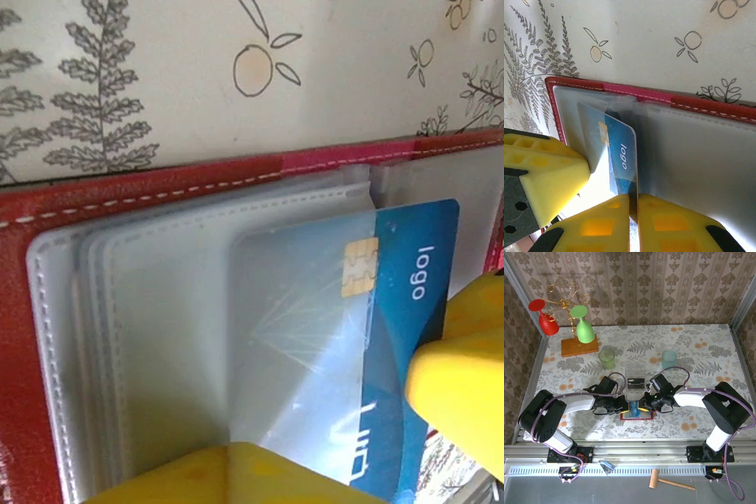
Operator: Forward gap along the gripper's pointing direction between gripper tips and the blue credit card at (413,314) (inches)? No need to be exact. Answer in a sentence.
Robot: Projected onto the approach axis, the distance from the fingertips to the blue credit card at (413,314) comes to 1 inch.
Operator: Identify whether the blue credit card at (413,314) is left or right of the gripper in the image. Answer in a sentence.
Robot: Relative to my fingers, the blue credit card at (413,314) is on my right.
